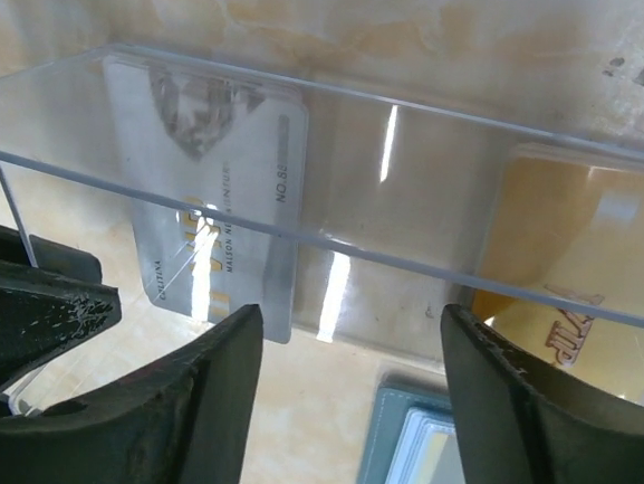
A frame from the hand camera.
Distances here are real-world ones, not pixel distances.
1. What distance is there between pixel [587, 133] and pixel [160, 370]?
10.7 cm
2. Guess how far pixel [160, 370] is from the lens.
9.4 cm
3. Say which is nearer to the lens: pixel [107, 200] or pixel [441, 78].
pixel [441, 78]
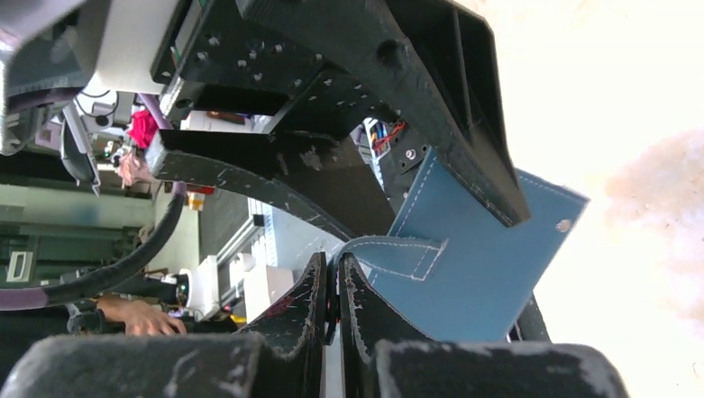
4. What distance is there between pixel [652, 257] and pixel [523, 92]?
19.3 cm
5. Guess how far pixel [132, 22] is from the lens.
11.6 cm
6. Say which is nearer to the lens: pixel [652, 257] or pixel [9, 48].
pixel [9, 48]
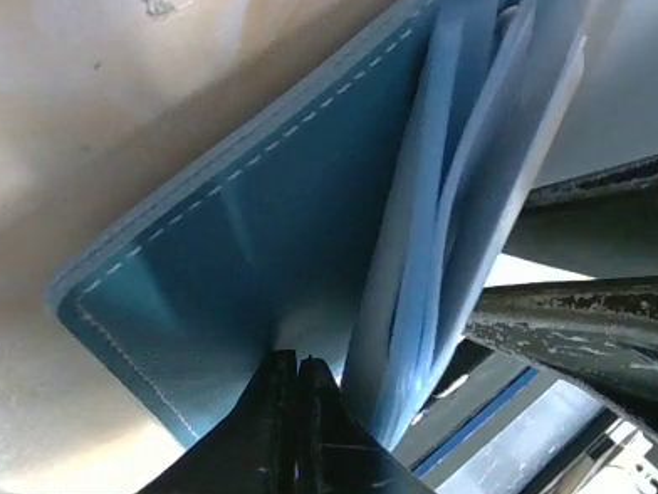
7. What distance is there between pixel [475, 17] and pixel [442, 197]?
2.6 cm
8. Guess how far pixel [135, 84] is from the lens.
8.2 cm
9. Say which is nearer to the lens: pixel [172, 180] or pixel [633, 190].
pixel [172, 180]
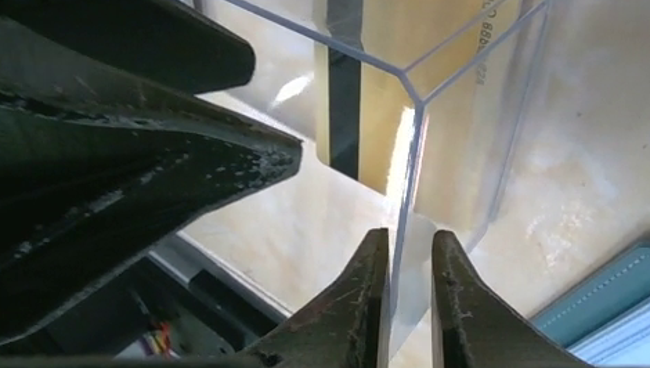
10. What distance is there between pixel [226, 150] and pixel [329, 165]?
9.2 cm
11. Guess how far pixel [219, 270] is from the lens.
36.2 cm
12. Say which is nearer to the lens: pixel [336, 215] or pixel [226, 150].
pixel [226, 150]
